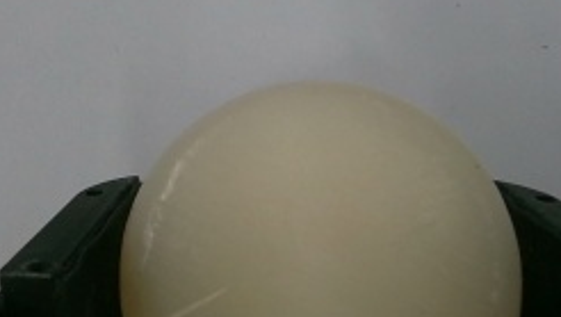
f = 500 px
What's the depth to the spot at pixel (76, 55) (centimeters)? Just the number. 11.6
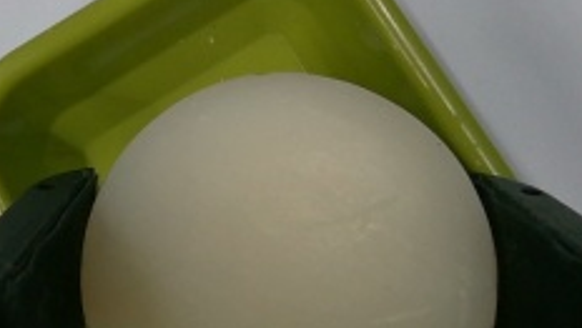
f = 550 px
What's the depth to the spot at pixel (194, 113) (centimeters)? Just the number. 8.1
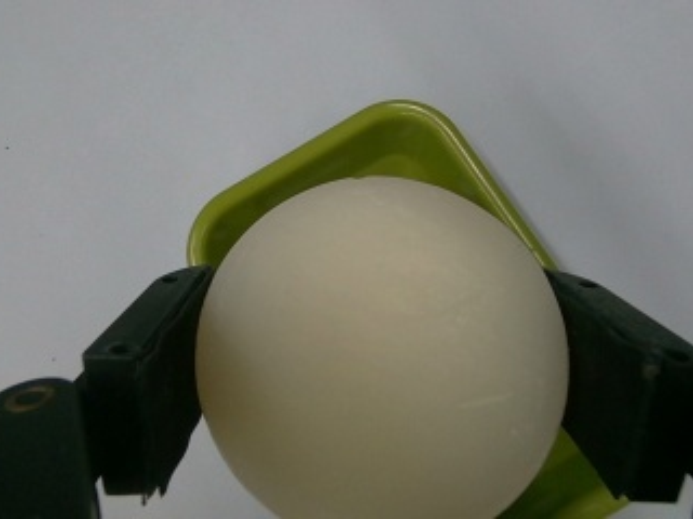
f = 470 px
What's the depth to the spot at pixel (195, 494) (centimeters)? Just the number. 15.6
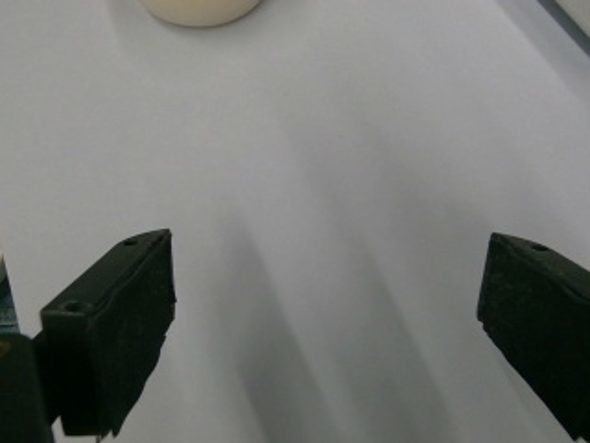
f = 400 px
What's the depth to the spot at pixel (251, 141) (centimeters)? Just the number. 15.0
